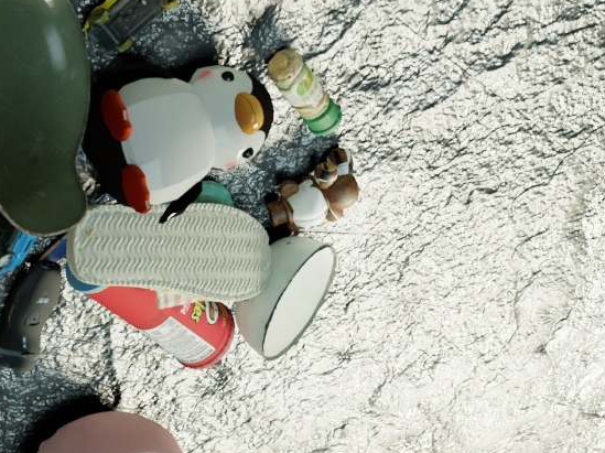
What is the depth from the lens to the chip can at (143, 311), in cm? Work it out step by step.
Edges: (69, 282), (233, 315)
Physical size across the line of sight ≈ 18.8 cm
Apparent size = sqrt((233 - 69)^2 + (315 - 282)^2) = 167 px
Focal length ≈ 1010 px
Depth = focal length * physical size / apparent size = 1010 * 18.8 / 167 = 113.7 cm
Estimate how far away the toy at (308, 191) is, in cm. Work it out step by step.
Edges: (271, 225), (352, 171)
Physical size across the line of sight ≈ 11.2 cm
Apparent size = sqrt((352 - 271)^2 + (225 - 171)^2) = 97 px
Depth = focal length * physical size / apparent size = 1010 * 11.2 / 97 = 116.6 cm
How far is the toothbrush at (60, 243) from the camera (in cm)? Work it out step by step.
Edges: (108, 194), (44, 261)
Physical size across the line of sight ≈ 9.9 cm
Apparent size = sqrt((108 - 44)^2 + (261 - 194)^2) = 93 px
Depth = focal length * physical size / apparent size = 1010 * 9.9 / 93 = 107.5 cm
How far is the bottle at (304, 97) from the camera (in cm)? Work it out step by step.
Edges: (274, 53), (333, 131)
Physical size across the line of sight ≈ 10.5 cm
Apparent size = sqrt((333 - 274)^2 + (131 - 53)^2) = 98 px
Depth = focal length * physical size / apparent size = 1010 * 10.5 / 98 = 108.2 cm
